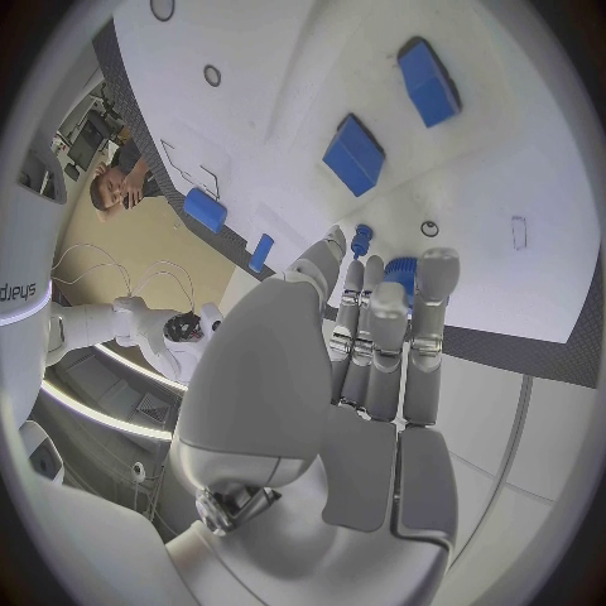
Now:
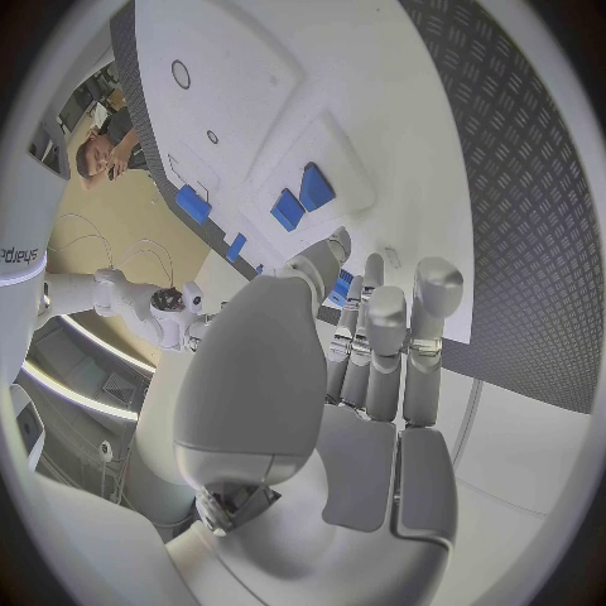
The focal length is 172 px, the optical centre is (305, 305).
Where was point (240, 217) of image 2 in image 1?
[264, 212]
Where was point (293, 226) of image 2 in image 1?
[375, 186]
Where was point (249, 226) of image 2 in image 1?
[277, 223]
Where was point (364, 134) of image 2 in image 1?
out of view
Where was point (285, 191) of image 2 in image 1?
[352, 123]
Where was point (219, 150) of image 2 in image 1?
[222, 97]
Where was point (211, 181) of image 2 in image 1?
[218, 162]
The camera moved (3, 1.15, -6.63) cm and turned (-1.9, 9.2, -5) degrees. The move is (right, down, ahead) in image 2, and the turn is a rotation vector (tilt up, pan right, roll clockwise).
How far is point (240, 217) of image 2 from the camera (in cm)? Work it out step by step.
Match in image 1: (264, 212)
Lens distortion: too large to triangulate
Depth by eye ≈ 21.6 cm
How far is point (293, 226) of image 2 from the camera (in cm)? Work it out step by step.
Match in image 1: (375, 186)
Lens distortion: too large to triangulate
Depth by eye ≈ 12.7 cm
